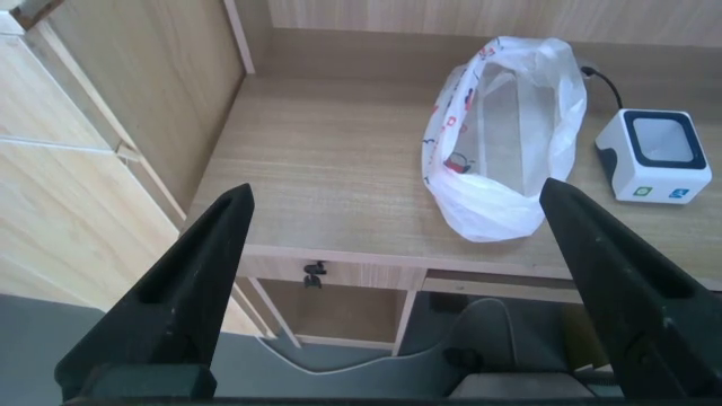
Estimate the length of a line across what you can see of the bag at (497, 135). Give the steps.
Actual size ≈ 19.2 cm
Endpoints: (429, 120), (575, 153)
Size in pixels = √((575 − 429)² + (153 − 120)²) = 150 px
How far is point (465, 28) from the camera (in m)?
0.705
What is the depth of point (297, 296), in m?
0.997
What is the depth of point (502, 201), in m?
0.406
